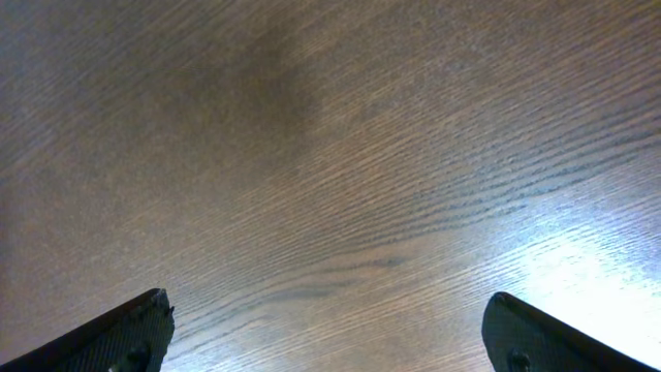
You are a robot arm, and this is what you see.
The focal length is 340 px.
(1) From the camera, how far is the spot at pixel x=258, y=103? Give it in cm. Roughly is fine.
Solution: Maybe 21 centimetres.
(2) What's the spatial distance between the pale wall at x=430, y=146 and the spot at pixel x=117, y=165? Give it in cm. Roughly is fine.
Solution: I can't tell, because I don't see any pale wall.
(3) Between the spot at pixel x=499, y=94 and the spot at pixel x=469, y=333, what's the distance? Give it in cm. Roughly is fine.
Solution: That's roughly 14 centimetres.
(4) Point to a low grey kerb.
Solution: I can't spot any low grey kerb.
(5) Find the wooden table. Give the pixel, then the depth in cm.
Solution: x=331, y=154, 20 centimetres
